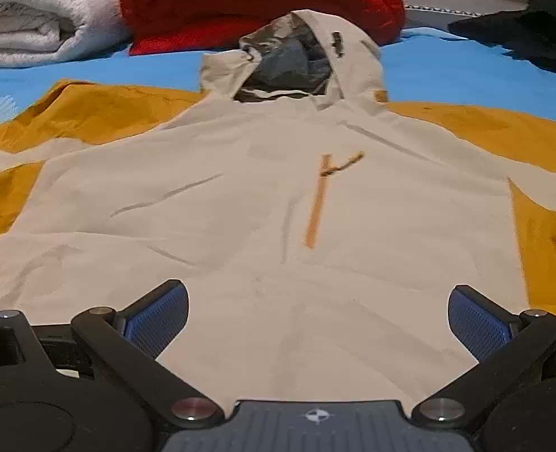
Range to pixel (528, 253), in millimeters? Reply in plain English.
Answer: The estimated depth of pixel (528, 253) from the camera is 283 mm.
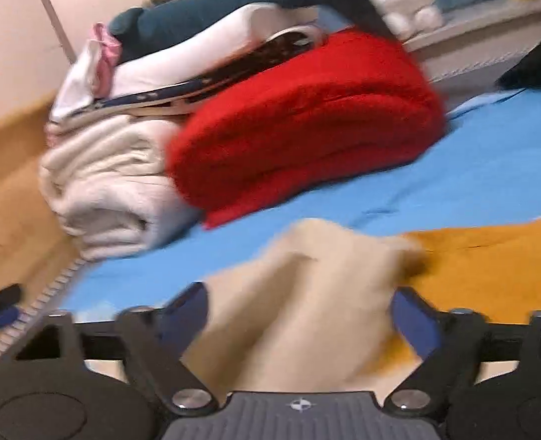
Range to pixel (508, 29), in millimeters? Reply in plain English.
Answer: The estimated depth of pixel (508, 29) from the camera is 809 mm.
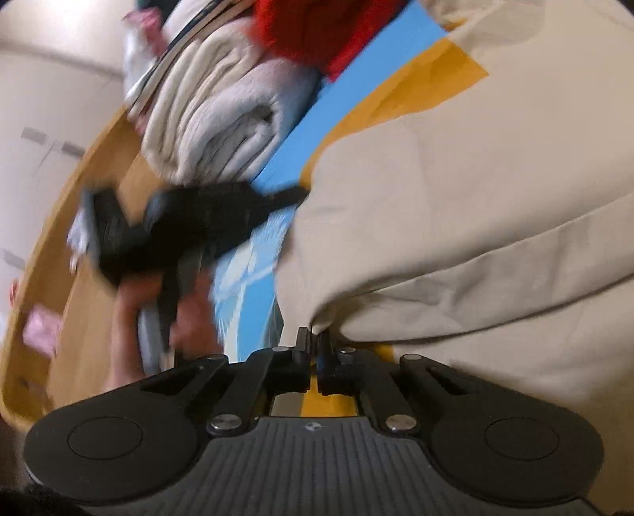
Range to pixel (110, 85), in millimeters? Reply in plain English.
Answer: The estimated depth of pixel (110, 85) from the camera is 981 mm.
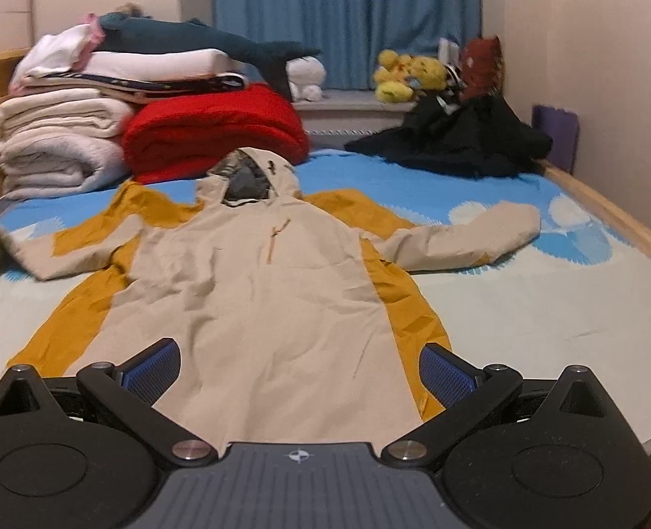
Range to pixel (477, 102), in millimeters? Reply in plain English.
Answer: The estimated depth of pixel (477, 102) from the camera is 1071 mm.
